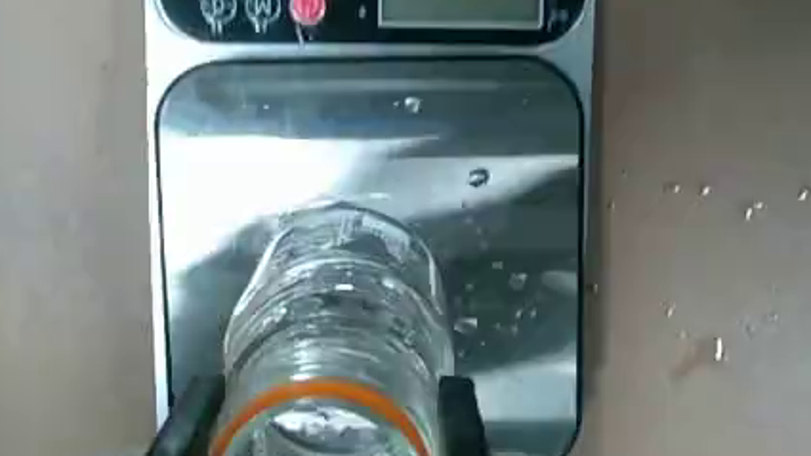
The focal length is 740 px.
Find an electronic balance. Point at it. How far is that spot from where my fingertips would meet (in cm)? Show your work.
Where the fingertips would meet: pixel (334, 413), depth ~ 15.6 cm
Electronic balance: pixel (367, 46), depth ~ 23.9 cm
Forward = object depth - fingertip depth = 23.9 - 15.6 = 8.3 cm
Right of the fingertips ~ 0.6 cm
Down from the fingertips ~ -9.1 cm
Distance = sqrt(forward**2 + right**2 + down**2) = sqrt(8.3**2 + 0.6**2 + (-9.1)**2) = 12.3 cm
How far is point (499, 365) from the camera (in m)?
0.251
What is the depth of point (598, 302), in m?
0.274
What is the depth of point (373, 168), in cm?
24.2
